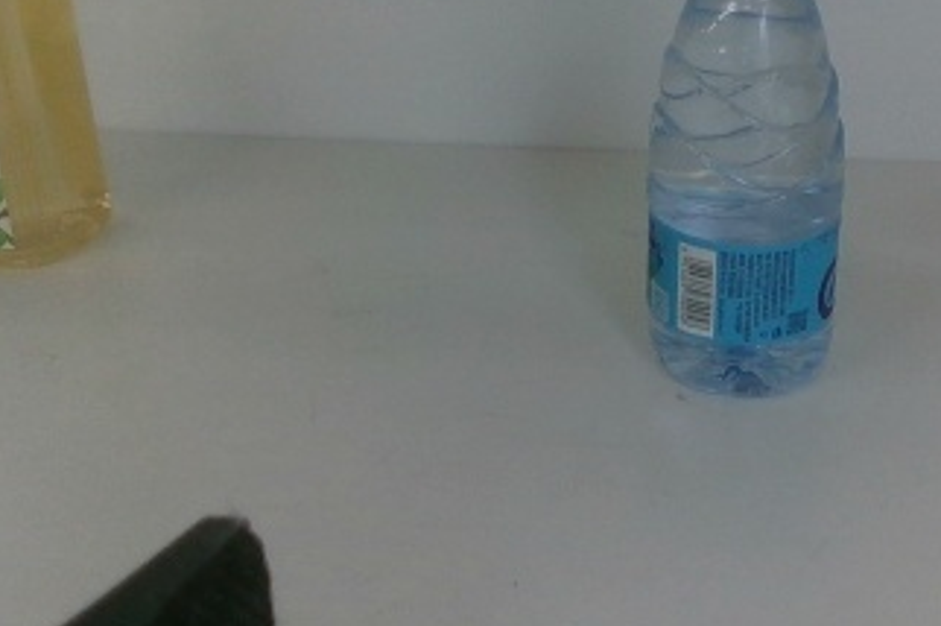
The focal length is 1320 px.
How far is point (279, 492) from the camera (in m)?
0.405
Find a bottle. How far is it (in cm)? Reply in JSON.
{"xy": [749, 118], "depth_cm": 40.7}
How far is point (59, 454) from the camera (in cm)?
42.6
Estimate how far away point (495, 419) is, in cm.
44.0
